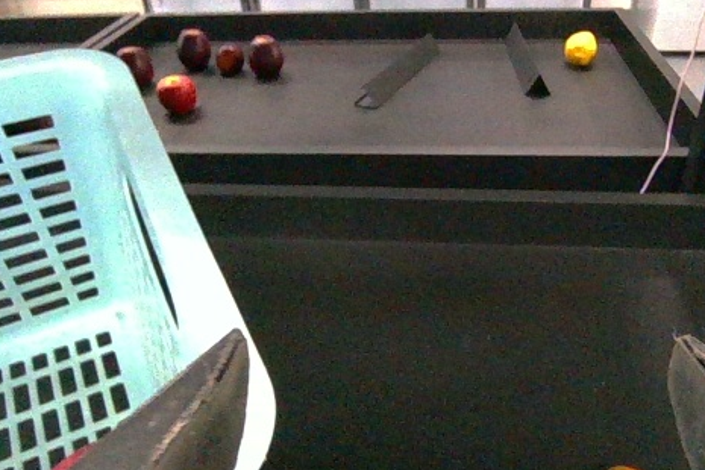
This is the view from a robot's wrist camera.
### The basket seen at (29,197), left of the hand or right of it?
Left

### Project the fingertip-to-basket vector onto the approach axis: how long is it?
24.9 centimeters

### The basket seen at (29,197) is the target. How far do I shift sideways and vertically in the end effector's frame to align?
24.2 centimeters to the left / 10.3 centimeters down

